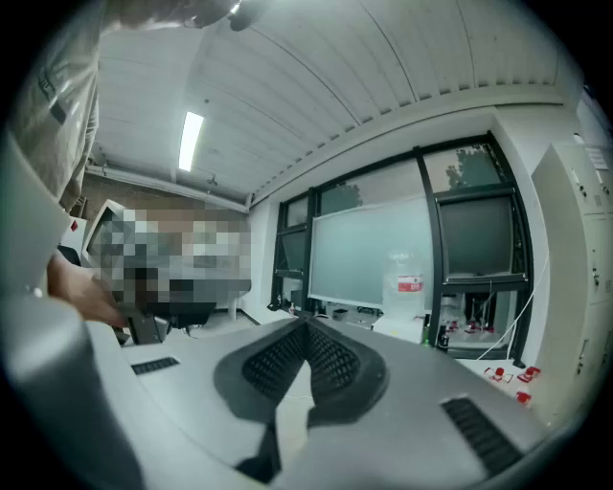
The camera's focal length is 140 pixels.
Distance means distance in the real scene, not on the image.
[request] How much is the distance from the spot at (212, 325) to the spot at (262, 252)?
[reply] 1.63 meters
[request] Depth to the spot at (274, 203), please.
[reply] 3.05 meters
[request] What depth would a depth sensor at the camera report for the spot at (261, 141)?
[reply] 1.81 meters
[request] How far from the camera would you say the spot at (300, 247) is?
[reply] 2.54 meters
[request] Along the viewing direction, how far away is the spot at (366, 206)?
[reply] 1.79 meters
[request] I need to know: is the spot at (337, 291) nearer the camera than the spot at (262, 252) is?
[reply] Yes
